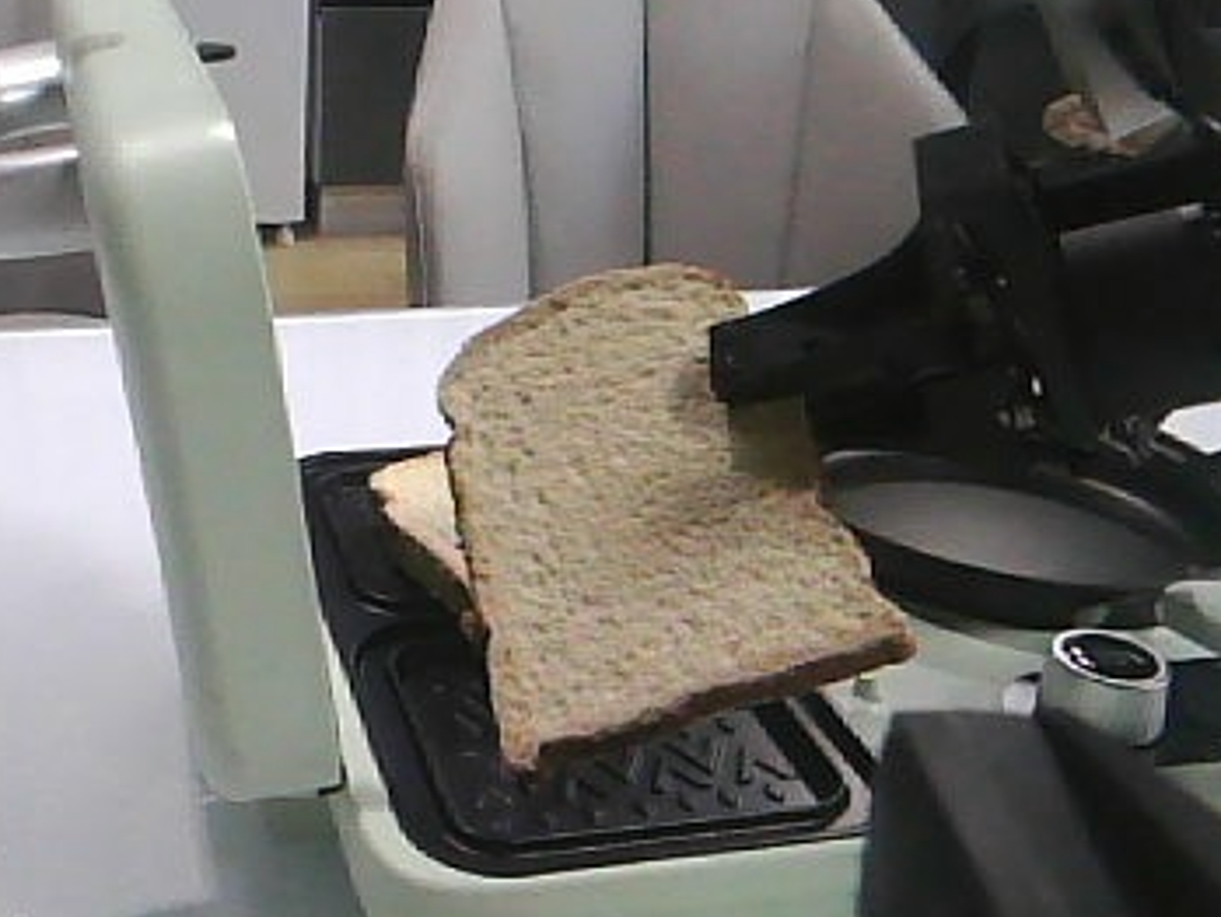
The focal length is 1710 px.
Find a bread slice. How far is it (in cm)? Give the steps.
Location: (662, 565)
Opposite edges: (465, 549), (811, 450)
Span in pixels = √((811 - 465)² + (549 - 450)²) = 360 px
Actual span ≈ 9.4 cm
Distance from the camera = focal length × actual span / span in pixels = 1710 × 9.4 / 360 = 44.6 cm
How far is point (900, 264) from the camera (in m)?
0.43
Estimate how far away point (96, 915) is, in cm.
48.3
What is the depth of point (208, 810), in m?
0.53
